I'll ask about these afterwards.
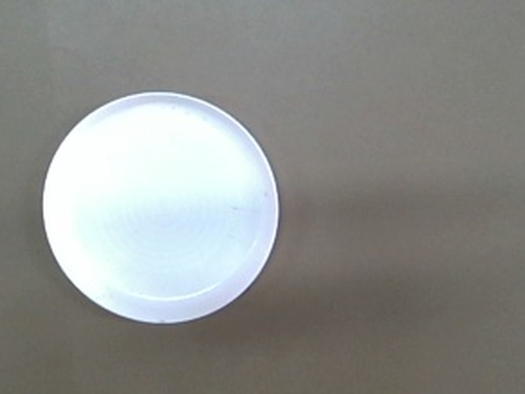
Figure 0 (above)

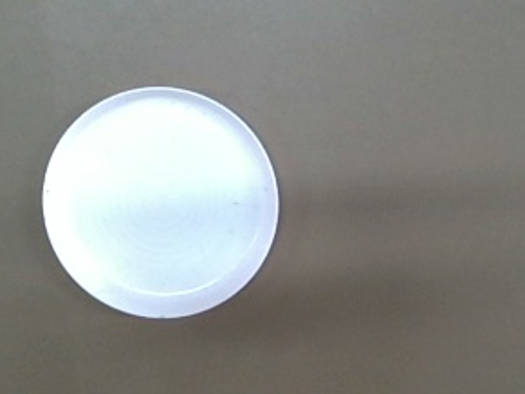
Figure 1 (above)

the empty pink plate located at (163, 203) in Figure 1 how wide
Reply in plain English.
18.5 cm wide.
